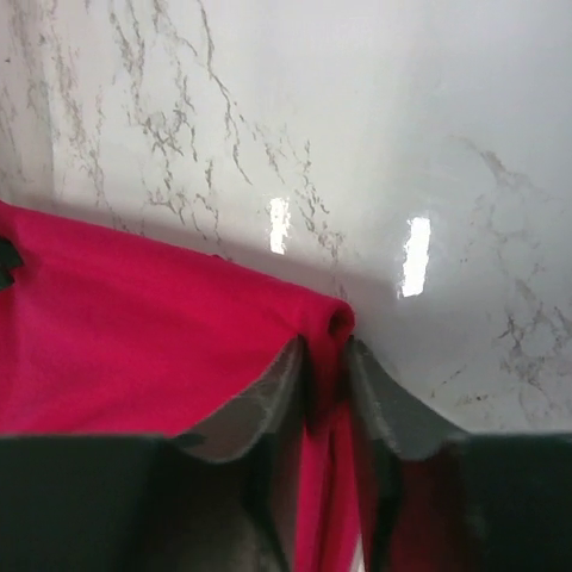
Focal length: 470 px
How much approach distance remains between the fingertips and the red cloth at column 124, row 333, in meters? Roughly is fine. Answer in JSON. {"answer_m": 0.04}
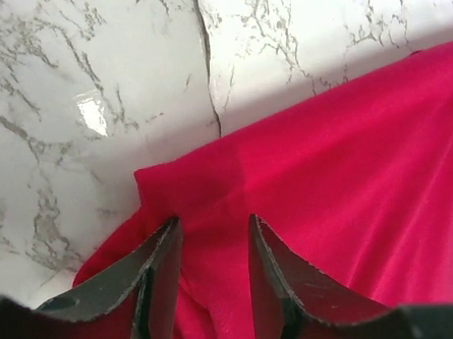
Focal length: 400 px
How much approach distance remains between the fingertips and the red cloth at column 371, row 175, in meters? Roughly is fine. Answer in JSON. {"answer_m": 0.05}
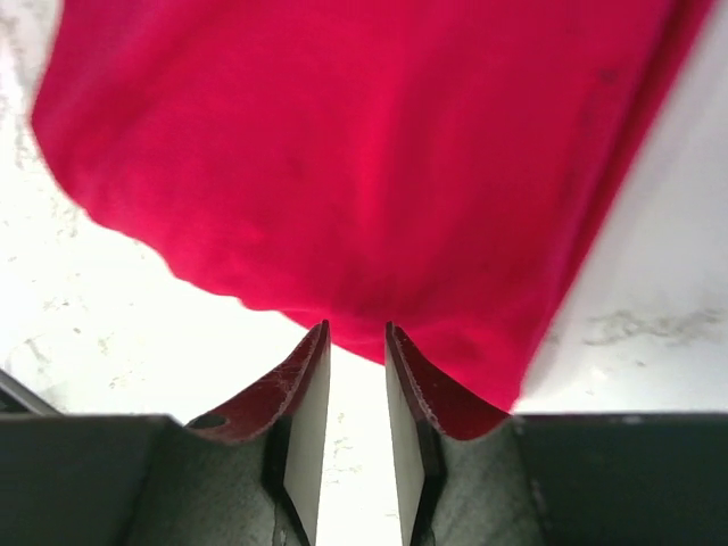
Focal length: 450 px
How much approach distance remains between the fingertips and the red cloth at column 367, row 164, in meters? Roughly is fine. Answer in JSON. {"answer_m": 0.06}
